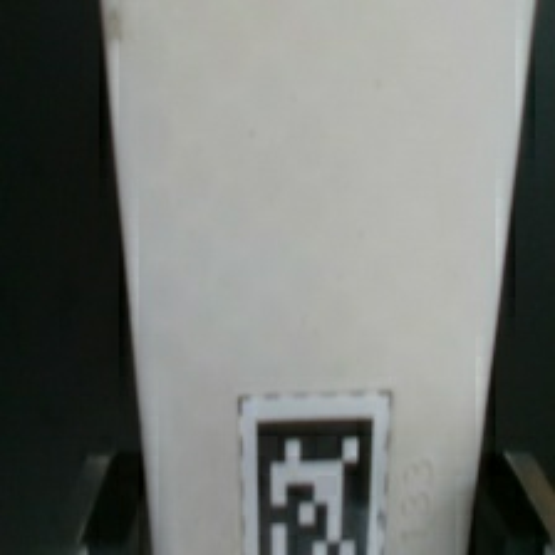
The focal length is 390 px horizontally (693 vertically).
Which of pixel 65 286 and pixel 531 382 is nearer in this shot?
pixel 65 286

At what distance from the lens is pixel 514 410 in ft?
0.93

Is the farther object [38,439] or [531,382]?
[531,382]

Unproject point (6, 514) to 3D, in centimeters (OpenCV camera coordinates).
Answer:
(-17.0, 8.4, 24.1)

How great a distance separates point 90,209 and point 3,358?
7.2cm

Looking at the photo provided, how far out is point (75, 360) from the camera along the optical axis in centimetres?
23.5

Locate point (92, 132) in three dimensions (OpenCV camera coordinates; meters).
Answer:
(-0.104, -0.044, 0.218)

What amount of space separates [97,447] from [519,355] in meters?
0.28

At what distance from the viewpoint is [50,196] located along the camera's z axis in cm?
21.9

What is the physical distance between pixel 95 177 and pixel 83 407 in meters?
0.08

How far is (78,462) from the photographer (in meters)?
0.24

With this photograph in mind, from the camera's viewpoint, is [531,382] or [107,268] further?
[531,382]

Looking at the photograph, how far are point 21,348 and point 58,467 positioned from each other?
0.05 m

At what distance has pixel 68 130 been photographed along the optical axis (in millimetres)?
216

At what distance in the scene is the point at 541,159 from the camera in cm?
25.9

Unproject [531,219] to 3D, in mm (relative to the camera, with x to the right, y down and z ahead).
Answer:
(168, -20, 264)

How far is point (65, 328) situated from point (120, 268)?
38 millimetres

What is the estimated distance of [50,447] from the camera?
0.24 metres

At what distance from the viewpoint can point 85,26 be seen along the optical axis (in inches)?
8.25

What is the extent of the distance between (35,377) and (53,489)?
0.04m

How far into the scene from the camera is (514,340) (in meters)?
0.28
